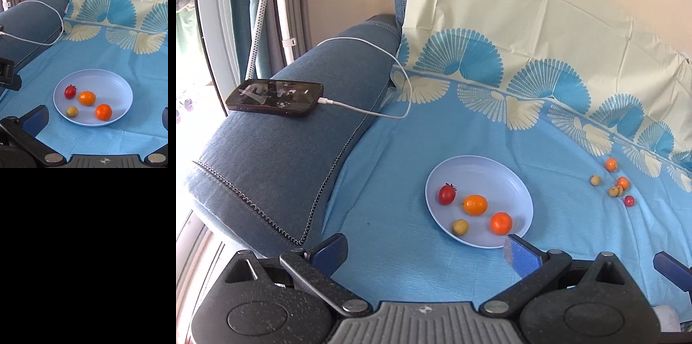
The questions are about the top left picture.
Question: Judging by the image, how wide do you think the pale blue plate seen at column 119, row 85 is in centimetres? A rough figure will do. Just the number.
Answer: 19

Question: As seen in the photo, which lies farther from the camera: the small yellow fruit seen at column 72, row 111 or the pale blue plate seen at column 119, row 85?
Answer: pale blue plate

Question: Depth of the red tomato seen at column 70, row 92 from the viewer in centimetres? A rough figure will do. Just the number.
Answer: 42

